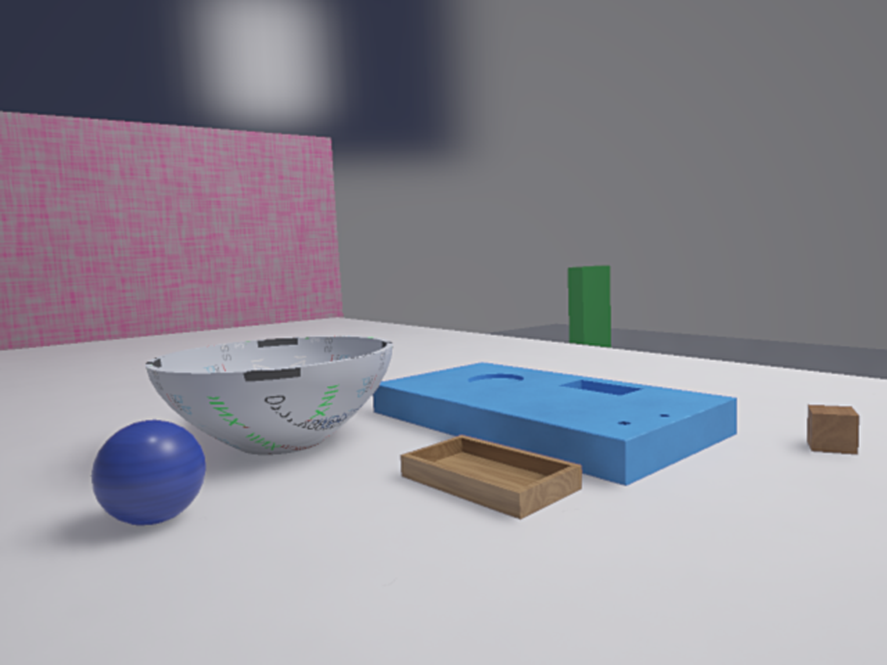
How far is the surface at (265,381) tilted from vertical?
12 deg
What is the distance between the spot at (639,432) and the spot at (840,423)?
105 mm
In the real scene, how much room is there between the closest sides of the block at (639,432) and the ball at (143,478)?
142 mm
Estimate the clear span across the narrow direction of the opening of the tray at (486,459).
36 mm
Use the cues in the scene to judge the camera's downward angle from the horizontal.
7 deg
